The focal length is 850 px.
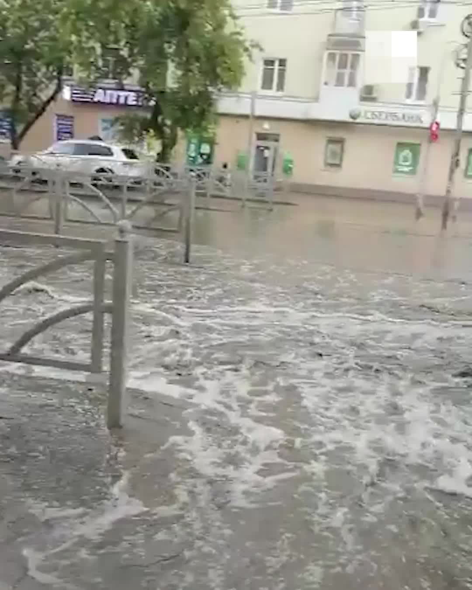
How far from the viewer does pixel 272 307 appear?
8.05 m

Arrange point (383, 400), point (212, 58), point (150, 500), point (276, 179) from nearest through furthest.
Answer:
point (150, 500), point (383, 400), point (212, 58), point (276, 179)

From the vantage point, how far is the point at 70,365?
4371 millimetres

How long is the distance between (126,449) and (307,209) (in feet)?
61.1

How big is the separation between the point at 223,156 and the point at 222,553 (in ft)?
97.5

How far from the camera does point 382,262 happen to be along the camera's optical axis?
11.9 metres

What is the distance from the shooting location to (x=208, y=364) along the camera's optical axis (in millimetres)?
5910

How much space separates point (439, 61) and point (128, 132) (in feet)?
42.4

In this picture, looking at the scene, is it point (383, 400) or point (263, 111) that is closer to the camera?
point (383, 400)

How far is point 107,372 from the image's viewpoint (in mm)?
4676

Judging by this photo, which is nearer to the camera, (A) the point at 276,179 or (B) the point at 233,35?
(B) the point at 233,35

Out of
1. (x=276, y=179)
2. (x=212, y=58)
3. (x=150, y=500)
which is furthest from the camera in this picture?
(x=276, y=179)

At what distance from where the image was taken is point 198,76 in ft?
69.9

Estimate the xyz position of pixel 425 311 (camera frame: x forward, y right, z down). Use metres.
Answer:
(8.50, 1.90, 0.17)

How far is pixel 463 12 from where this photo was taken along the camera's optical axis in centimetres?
2975

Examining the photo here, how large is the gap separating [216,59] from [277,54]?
10.6 metres

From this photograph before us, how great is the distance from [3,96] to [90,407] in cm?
2219

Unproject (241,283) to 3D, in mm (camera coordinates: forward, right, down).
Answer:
(9195, 55, -126)

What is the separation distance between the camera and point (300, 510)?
374cm

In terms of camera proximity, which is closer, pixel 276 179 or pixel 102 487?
pixel 102 487

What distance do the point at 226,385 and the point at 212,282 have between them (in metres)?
3.74

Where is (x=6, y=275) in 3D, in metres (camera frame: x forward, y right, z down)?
(8.60, -2.34, -0.20)

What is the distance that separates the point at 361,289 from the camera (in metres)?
9.43
